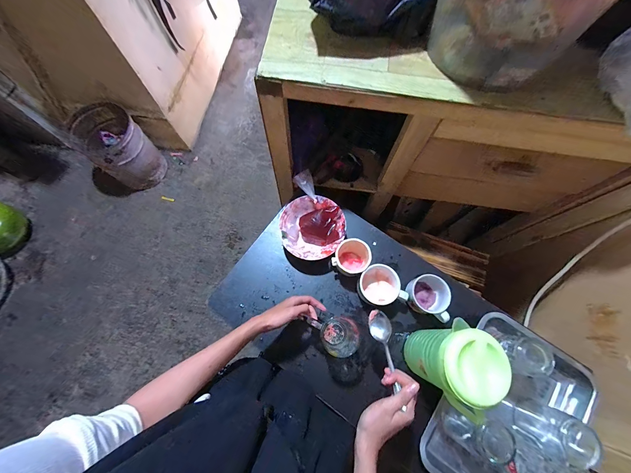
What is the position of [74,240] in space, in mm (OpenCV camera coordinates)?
(-1186, 21, 1338)

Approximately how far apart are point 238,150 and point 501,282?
1395mm

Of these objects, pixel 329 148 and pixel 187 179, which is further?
pixel 187 179

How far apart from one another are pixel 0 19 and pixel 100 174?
0.618 m

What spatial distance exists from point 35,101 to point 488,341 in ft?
7.335

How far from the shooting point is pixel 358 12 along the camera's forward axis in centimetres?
43.1

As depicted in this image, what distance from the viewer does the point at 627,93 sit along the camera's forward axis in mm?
390

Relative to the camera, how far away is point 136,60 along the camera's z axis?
3.923ft

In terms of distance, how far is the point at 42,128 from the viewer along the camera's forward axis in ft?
5.085

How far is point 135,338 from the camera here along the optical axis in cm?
125.9

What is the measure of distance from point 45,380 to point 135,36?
4.988 ft

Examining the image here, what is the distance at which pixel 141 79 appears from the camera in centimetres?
122.2

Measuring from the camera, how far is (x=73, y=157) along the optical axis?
1431 mm

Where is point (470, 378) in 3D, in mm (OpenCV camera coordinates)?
(232, 214, 407)

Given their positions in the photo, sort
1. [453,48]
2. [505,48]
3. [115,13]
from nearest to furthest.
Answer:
1. [505,48]
2. [453,48]
3. [115,13]

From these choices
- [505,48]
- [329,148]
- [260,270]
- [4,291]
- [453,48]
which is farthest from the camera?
[4,291]

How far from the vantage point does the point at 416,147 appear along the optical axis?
1.911 ft

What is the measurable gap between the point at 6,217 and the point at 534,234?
206.2 centimetres

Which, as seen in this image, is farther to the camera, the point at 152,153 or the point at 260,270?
the point at 152,153

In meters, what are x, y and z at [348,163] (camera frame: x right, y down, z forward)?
(0.092, -0.201, 0.753)

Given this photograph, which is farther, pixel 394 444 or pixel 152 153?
pixel 152 153

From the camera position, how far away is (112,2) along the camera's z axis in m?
1.027

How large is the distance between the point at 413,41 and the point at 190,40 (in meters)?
1.428
